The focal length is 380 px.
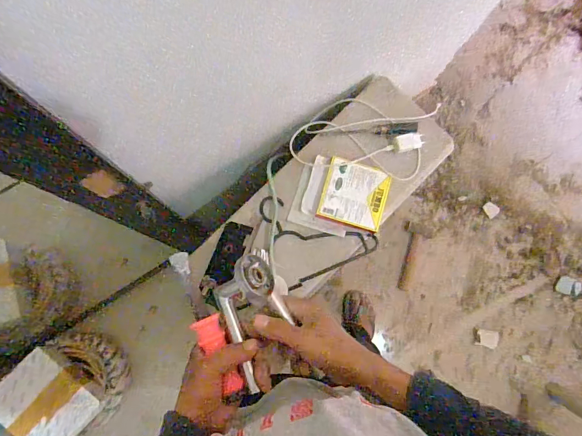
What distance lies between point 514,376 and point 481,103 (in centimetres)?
98.0

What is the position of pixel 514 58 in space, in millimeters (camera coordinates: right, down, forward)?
(864, -613, 1481)

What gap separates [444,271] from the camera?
1275 millimetres

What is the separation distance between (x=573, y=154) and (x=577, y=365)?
74.0 cm

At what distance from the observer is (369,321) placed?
121.4 cm

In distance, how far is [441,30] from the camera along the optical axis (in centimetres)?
104.2

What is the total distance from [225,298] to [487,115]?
4.446 feet

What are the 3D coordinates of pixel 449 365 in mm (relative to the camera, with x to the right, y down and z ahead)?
(526, 492, 1228)

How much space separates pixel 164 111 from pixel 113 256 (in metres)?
0.61

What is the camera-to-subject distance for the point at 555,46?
1.50 metres

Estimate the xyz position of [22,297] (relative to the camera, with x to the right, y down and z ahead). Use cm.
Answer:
(-71.4, 21.4, 102.5)

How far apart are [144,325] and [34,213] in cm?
44.4

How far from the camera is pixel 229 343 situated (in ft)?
1.39

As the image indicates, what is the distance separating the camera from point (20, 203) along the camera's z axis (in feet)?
3.44

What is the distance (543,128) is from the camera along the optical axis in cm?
141.4

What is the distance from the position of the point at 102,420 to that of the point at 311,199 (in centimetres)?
88.7

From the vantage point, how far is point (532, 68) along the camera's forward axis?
4.852 ft

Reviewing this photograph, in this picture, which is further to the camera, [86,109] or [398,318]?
[398,318]

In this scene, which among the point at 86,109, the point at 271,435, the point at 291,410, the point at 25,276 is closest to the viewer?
the point at 271,435

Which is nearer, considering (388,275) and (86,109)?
(86,109)

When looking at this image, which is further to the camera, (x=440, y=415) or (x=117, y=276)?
(x=117, y=276)

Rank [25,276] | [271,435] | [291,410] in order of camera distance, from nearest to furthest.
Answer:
1. [271,435]
2. [291,410]
3. [25,276]

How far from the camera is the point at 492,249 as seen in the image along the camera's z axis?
1.29 meters
